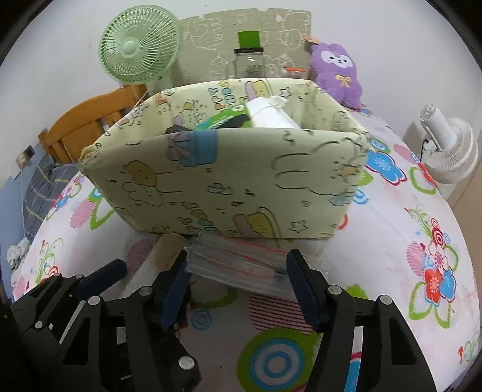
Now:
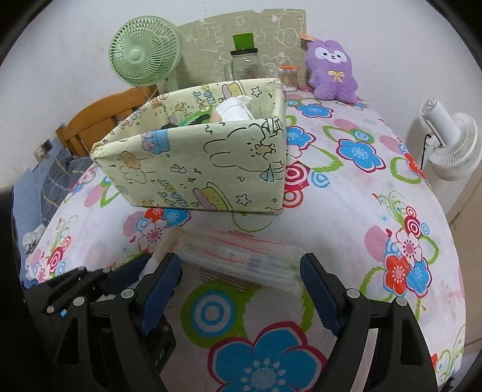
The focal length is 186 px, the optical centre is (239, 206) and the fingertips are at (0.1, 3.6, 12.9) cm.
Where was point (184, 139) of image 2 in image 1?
[244, 148]
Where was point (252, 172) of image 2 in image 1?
[322, 195]
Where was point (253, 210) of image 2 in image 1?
[304, 236]
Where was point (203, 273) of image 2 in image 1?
[256, 320]
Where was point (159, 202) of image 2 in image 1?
[177, 229]
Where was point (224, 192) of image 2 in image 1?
[277, 219]
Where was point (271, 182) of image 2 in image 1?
[339, 207]
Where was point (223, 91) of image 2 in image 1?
[246, 89]
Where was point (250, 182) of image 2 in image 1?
[315, 207]
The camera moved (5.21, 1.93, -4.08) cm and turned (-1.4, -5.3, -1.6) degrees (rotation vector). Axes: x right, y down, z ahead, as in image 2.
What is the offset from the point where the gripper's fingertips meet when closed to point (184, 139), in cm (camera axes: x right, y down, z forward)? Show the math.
Match in image 1: (244, 148)
Lens distortion: small
Without the rotation = (244, 148) rotated by (1.4, 5.3, 1.6) degrees = (263, 143)
Disparity in x = 263 - 184 = 79 px
Pixels from centre = 263 - 239 = 24 px
Depth = (focal length * move right - pixels from centre * move ahead) / disparity = (186 * 5.21 - 24 * (-4.08)) / 79 = (969.06 - (-97.92)) / 79 = 1066.98 / 79 = 13.5 cm
Right of the camera ≈ -4.4 cm
Down from the camera ≈ -5.3 cm
Offset = (right, down, depth) - fingertips = (-4.4, -5.3, 13.5) - (0.1, 3.6, 12.9) = (-4.5, -8.9, 0.6) cm
Would the fingertips close on that exact spot? no
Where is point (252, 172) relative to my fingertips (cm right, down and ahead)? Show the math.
Match in image 1: (322, 195)
Lens distortion: small
Without the rotation = (322, 195) rotated by (1.4, 5.3, 1.6) degrees = (344, 192)
Disparity in x = 344 - 252 = 92 px
Pixels from centre = 344 - 239 = 105 px
Depth = (focal length * move right - pixels from centre * move ahead) / disparity = (186 * 5.21 - 105 * (-4.08)) / 92 = (969.06 - (-428.4)) / 92 = 1397.46 / 92 = 15.2 cm
Right of the camera = (x - centre x) * depth / focal length = (252 - 239) * 15.2 / 186 = 1.1 cm
Down from the camera = (y - centre y) * depth / focal length = (172 - 206) * 15.2 / 186 = -2.8 cm
Offset = (right, down, depth) - fingertips = (1.1, -2.8, 15.2) - (0.1, 3.6, 12.9) = (1.0, -6.4, 2.3) cm
Would the fingertips close on that exact spot? no
